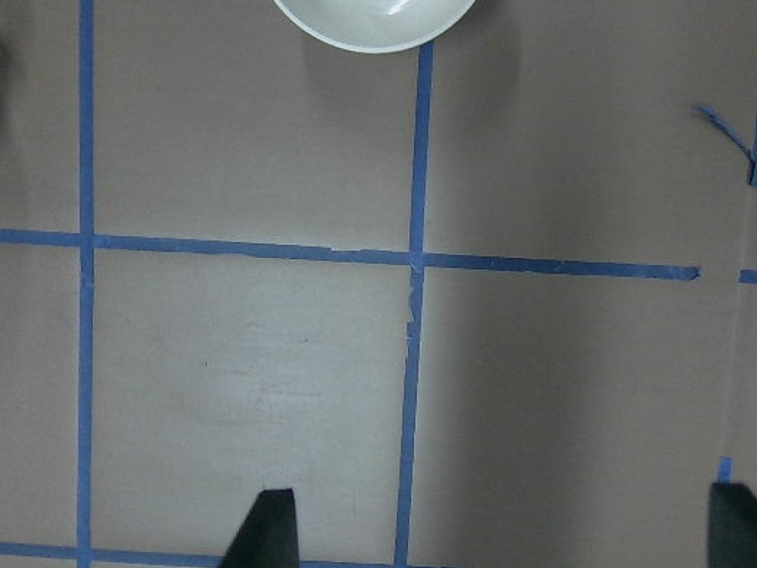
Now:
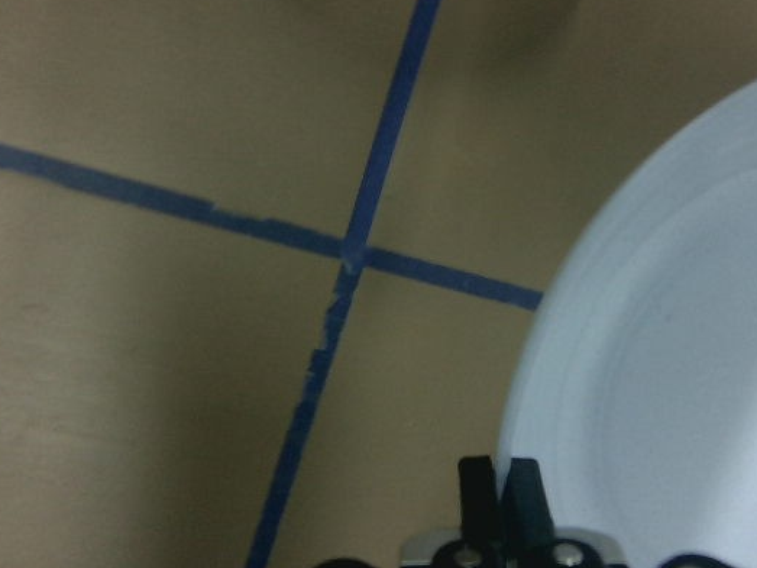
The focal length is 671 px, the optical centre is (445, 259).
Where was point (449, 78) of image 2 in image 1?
[446, 138]
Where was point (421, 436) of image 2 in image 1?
[489, 365]
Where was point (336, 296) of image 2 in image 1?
[412, 285]
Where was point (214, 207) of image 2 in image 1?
[331, 249]
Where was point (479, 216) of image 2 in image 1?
[488, 215]
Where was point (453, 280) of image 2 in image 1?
[482, 259]
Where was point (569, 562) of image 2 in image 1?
on the gripper
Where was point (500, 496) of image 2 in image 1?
on the gripper
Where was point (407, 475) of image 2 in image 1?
[486, 392]
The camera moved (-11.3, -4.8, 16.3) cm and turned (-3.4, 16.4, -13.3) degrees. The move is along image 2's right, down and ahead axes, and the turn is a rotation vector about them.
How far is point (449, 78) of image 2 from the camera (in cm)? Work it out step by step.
Match in image 1: (446, 138)
Lens distortion: small
Without the rotation = (446, 138) rotated by (3.4, -16.4, 13.3) degrees = (284, 72)
Parallax in x = 284 - 449 = -165 px
Pixels from centre = 284 - 445 = -161 px
Depth = (focal length * move right - pixels from centre * move ahead) / parallax = (671 * (-11.3) - (-161) * 16.3) / (-165) = (-7582.3 - (-2624.3)) / (-165) = -4958 / (-165) = 30.0 cm
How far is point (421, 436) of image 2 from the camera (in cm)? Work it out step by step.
Match in image 1: (489, 365)
Lens distortion: small
Without the rotation = (489, 365) rotated by (3.4, -16.4, 13.3) degrees = (275, 312)
Parallax in x = 275 - 421 = -146 px
Pixels from centre = 275 - 445 = -170 px
Depth = (focal length * move right - pixels from centre * move ahead) / parallax = (671 * (-11.3) - (-170) * 16.3) / (-146) = (-7582.3 - (-2771)) / (-146) = -4811.3 / (-146) = 33.0 cm
